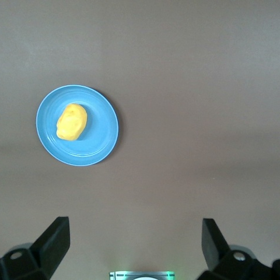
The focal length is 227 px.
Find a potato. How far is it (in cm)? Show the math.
Location: (72, 122)
Edge pixels: (62, 139), (82, 106)
Span in pixels = √((82 − 62)² + (139 − 106)²) = 39 px
Real span ≈ 8.9 cm
Depth = focal length × real span ÷ span in pixels = 227 × 8.9 ÷ 39 = 51.8 cm
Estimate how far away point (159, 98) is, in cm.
54.1
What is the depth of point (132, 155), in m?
0.577
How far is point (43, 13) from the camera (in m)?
0.500
